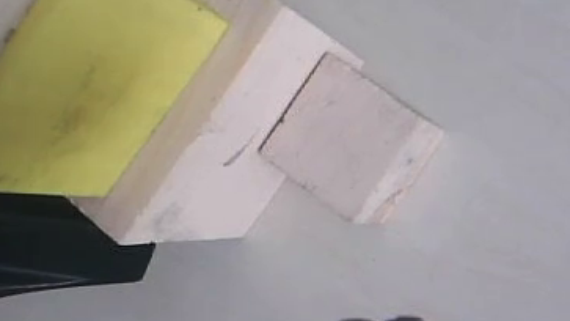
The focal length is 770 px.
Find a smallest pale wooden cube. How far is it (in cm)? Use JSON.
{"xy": [346, 134], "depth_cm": 23.9}
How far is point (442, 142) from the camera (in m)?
0.27
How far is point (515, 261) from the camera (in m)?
0.26
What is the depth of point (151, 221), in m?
0.22
